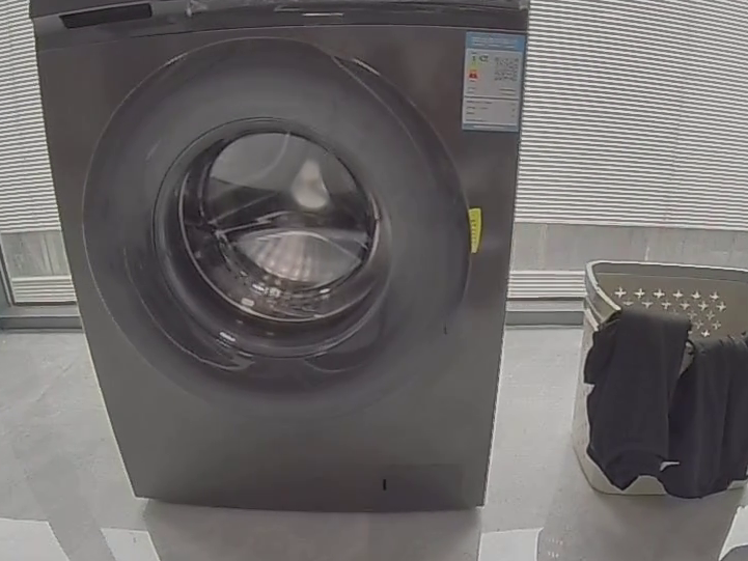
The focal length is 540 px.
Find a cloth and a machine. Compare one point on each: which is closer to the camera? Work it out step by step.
Cloth: at (633, 363), depth ≈ 72.9 cm
Machine: at (280, 114), depth ≈ 56.2 cm
Compare the depths: 56.2 < 72.9
Closer: machine
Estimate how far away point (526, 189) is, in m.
1.422
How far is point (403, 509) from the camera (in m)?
0.841
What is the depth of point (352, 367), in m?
0.695
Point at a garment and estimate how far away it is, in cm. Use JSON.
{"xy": [716, 401], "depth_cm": 73.4}
